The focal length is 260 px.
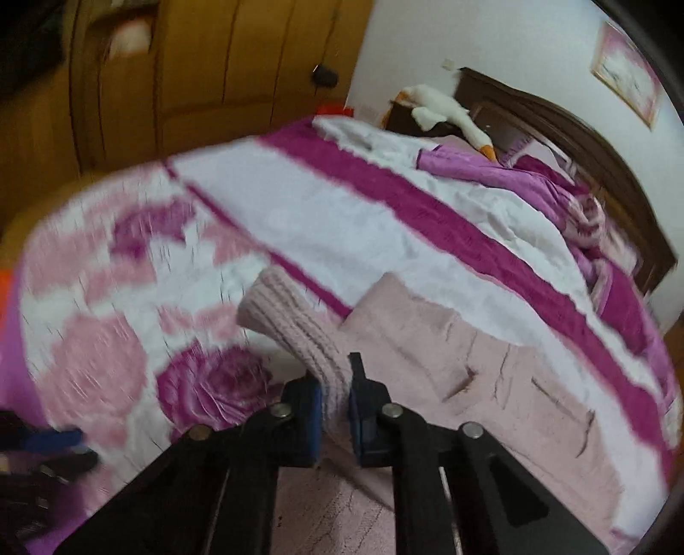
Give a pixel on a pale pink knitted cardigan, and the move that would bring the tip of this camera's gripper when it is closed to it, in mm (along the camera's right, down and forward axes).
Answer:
[449, 363], offset (97, 23, 64)

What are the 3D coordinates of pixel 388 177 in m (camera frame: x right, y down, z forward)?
(0.113, -0.223, 0.470)

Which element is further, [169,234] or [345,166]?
[345,166]

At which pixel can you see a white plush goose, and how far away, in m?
[440,107], 1.252 m

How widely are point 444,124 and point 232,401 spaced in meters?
1.74

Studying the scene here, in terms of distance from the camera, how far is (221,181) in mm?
326

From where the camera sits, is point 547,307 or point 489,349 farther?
point 547,307

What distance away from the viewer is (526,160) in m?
0.67

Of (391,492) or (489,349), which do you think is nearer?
(391,492)

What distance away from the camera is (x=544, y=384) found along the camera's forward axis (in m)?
0.22

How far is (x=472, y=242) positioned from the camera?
39.1cm

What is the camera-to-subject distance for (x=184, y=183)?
12.20 inches

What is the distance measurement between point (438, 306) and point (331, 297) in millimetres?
108

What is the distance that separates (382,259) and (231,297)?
163 millimetres

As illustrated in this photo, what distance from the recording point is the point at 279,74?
4.276 ft

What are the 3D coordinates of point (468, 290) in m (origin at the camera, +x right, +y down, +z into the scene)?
(0.165, -0.001, 0.283)

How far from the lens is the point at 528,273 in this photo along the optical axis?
373 millimetres

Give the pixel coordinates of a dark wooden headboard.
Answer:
(599, 141)

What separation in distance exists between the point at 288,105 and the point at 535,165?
5.486 ft

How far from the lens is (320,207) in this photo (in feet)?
1.07

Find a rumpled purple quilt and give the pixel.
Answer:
(577, 205)
